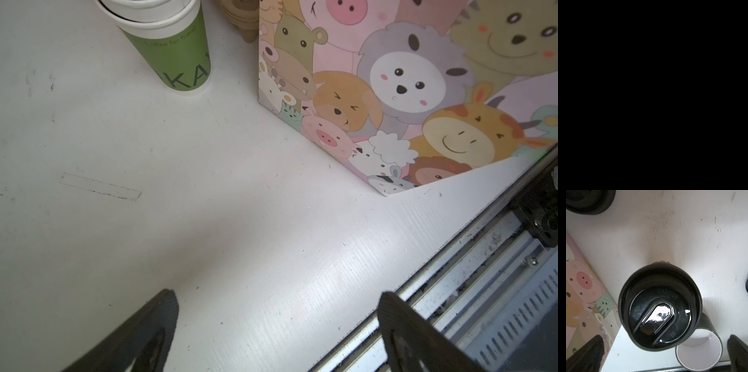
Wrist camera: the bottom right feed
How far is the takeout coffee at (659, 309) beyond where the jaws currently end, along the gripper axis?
2.7 cm

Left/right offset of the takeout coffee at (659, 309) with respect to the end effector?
0.4 cm left

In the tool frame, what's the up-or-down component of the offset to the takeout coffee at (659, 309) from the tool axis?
0.6 cm up

